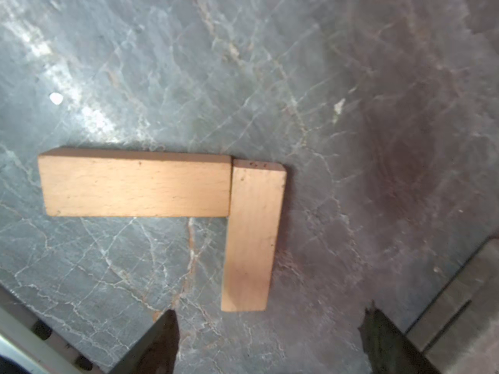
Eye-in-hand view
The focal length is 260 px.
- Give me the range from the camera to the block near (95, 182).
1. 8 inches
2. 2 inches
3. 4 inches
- 3.
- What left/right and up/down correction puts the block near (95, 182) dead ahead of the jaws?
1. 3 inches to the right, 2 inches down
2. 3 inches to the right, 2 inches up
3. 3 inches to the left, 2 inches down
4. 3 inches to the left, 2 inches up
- 4.
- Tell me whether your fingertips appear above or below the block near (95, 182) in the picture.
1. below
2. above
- 1.
